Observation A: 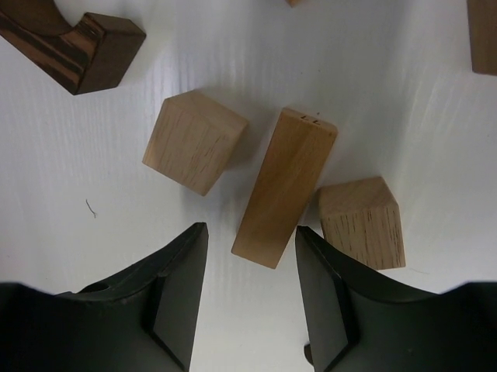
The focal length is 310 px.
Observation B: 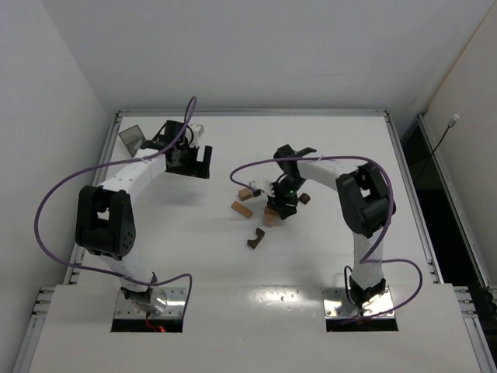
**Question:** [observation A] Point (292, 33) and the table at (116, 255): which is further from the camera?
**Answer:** The table at (116, 255) lies farther out.

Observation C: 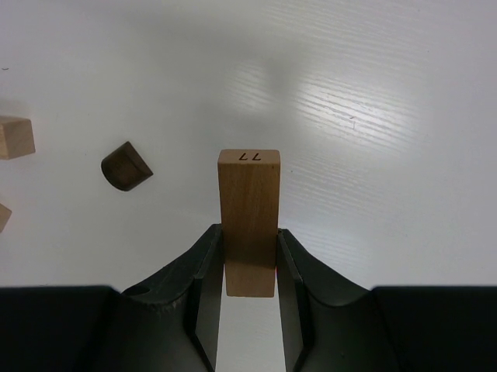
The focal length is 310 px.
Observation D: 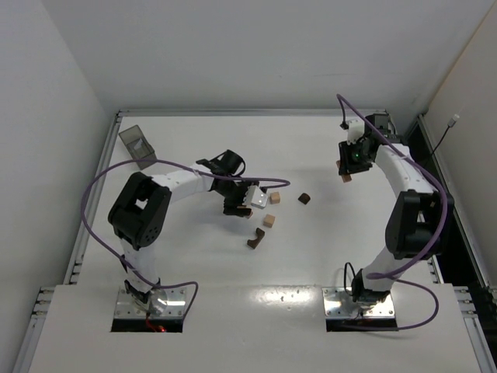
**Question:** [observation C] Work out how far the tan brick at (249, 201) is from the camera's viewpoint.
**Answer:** The depth is 124 mm.

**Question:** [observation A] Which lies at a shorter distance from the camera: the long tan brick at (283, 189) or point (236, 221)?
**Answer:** It's the long tan brick at (283, 189).

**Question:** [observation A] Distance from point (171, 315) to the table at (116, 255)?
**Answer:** It's about 117 mm.

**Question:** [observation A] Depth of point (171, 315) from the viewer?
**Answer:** About 86 mm from the camera.

